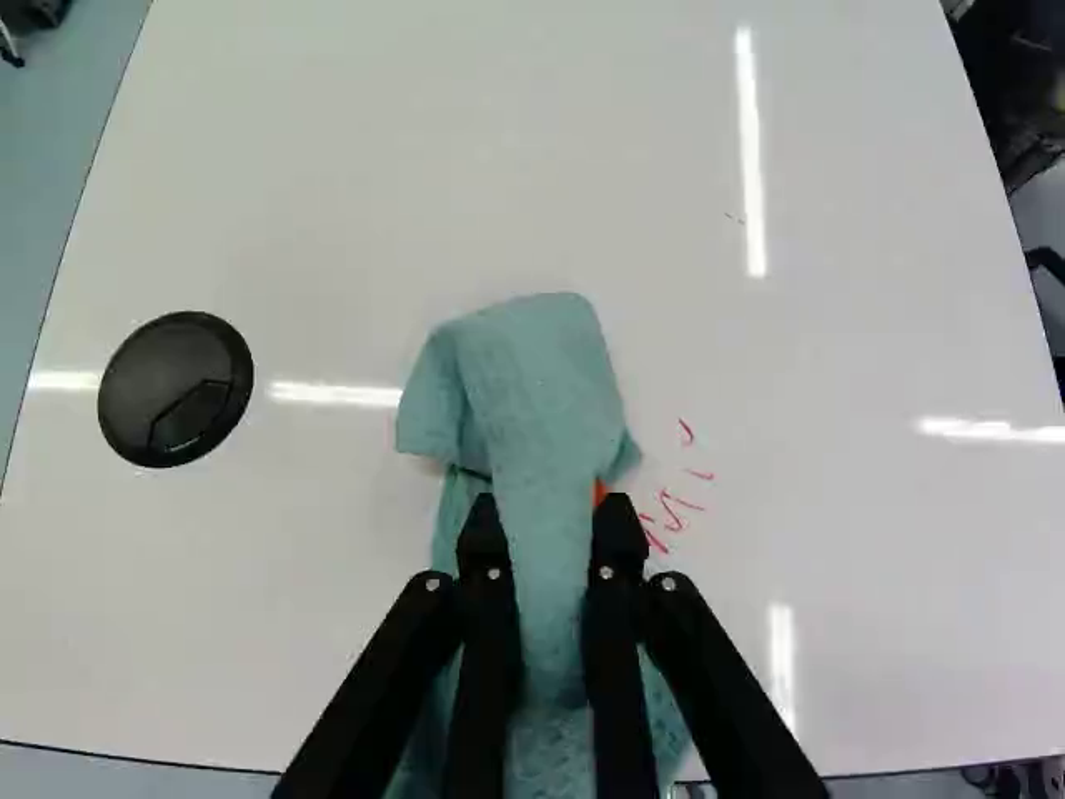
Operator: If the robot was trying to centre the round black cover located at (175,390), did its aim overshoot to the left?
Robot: no
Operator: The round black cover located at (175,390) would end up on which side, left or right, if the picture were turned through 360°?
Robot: left
